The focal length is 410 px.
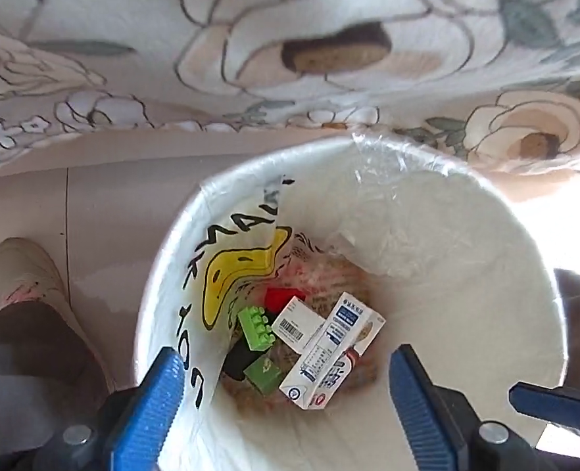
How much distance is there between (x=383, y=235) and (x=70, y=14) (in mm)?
251

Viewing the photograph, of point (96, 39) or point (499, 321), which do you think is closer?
point (96, 39)

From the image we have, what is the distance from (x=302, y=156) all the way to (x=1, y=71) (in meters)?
0.136

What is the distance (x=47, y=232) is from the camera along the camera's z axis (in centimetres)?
42.5

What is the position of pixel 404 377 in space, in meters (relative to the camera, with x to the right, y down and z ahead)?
(0.031, 0.038, 0.099)

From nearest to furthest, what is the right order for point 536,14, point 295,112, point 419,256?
point 536,14 → point 295,112 → point 419,256

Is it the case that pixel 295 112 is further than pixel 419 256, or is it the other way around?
pixel 419 256

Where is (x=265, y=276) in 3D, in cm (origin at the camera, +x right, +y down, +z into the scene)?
(-2.2, 3.7, 35.7)

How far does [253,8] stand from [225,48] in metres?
0.017

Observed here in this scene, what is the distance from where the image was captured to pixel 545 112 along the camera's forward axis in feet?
0.532

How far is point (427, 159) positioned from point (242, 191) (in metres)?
0.096

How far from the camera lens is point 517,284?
9.13 inches

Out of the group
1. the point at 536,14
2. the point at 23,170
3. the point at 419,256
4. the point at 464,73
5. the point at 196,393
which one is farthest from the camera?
the point at 23,170

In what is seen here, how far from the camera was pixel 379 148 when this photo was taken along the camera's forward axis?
0.195m

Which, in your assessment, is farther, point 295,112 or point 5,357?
point 5,357

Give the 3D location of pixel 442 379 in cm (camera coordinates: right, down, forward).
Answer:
(12.9, 12.1, 30.8)

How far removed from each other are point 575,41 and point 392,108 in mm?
107

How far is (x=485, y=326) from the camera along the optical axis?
274mm

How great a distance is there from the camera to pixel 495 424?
71 mm

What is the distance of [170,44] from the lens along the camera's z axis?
0.290ft

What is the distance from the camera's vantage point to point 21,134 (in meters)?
0.152

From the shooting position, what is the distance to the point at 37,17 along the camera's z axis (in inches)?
2.63

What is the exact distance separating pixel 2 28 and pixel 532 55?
0.466 ft
